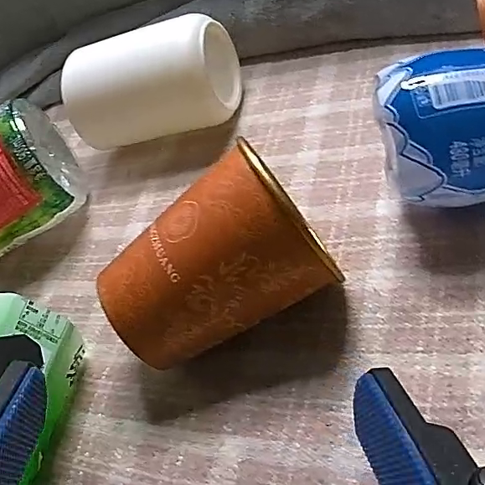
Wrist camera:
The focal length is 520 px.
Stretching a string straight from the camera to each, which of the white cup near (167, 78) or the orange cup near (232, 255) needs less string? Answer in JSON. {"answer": "the orange cup"}
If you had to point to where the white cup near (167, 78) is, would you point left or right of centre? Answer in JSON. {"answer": "left"}
